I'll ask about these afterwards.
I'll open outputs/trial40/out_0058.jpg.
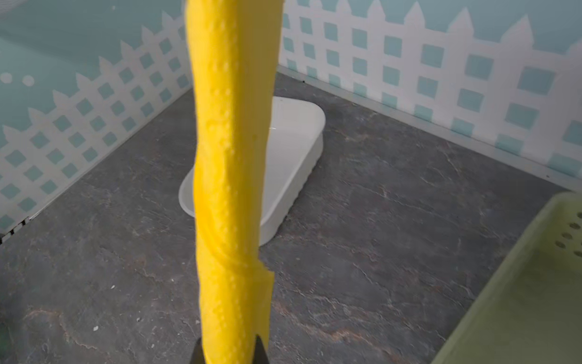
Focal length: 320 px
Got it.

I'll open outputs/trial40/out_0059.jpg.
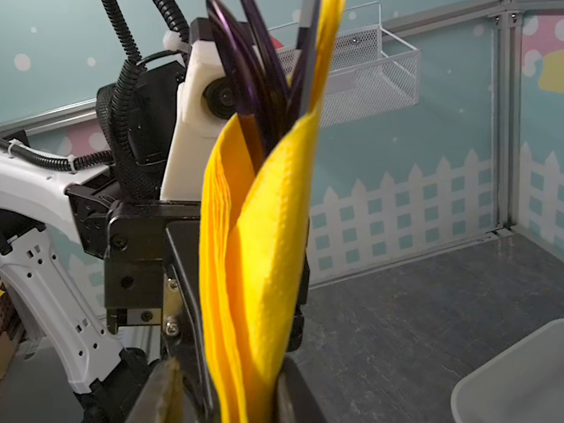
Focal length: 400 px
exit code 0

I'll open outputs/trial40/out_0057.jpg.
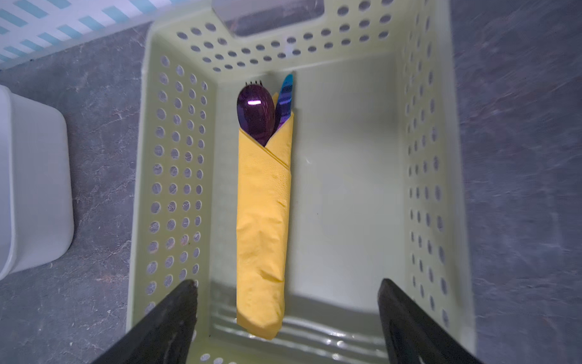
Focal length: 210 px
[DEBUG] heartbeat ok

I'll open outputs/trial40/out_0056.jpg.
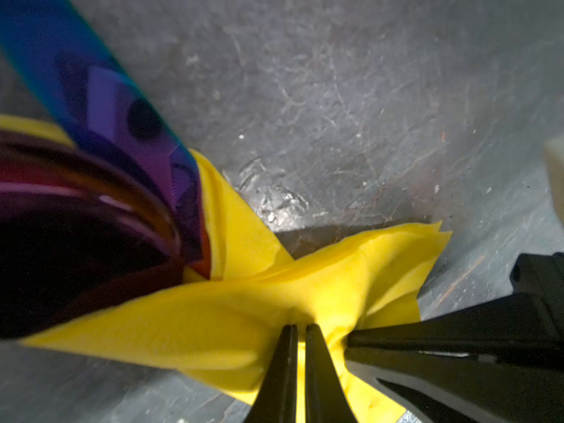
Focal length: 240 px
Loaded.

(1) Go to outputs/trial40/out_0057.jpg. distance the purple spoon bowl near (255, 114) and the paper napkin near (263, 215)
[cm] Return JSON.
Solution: {"estimate_cm": 9.0}
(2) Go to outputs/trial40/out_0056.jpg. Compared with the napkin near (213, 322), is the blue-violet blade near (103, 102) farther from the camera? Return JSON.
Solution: {"estimate": false}
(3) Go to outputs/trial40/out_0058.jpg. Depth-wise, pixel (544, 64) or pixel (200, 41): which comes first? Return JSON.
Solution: {"estimate": "pixel (200, 41)"}
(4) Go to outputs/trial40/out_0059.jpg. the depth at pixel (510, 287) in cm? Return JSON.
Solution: {"estimate_cm": 73.8}
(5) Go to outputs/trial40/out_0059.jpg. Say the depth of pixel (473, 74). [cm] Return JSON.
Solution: {"estimate_cm": 79.8}
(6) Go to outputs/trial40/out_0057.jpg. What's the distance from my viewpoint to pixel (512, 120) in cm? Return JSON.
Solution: {"estimate_cm": 16.4}
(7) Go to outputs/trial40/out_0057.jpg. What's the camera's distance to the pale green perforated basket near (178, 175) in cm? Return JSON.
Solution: {"estimate_cm": 19.8}
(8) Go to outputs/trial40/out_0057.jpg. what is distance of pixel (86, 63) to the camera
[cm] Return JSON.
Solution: {"estimate_cm": 32.5}
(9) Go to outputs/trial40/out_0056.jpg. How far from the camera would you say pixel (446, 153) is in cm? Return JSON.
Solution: {"estimate_cm": 10.7}
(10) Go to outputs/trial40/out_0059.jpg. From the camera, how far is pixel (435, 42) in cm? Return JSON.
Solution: {"estimate_cm": 75.7}
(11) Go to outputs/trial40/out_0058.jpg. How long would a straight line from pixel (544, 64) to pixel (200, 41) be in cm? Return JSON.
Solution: {"estimate_cm": 47.9}
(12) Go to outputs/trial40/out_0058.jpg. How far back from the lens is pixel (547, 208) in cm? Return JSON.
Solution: {"estimate_cm": 34.3}
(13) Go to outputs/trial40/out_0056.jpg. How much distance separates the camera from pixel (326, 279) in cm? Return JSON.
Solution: {"estimate_cm": 9.0}
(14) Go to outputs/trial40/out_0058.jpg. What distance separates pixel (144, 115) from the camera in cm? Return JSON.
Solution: {"estimate_cm": 77.5}
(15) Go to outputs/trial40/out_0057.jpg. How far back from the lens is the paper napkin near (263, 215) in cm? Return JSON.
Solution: {"estimate_cm": 20.2}
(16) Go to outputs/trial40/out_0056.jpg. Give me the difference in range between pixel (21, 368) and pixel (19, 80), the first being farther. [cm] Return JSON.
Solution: {"estimate_cm": 2.0}
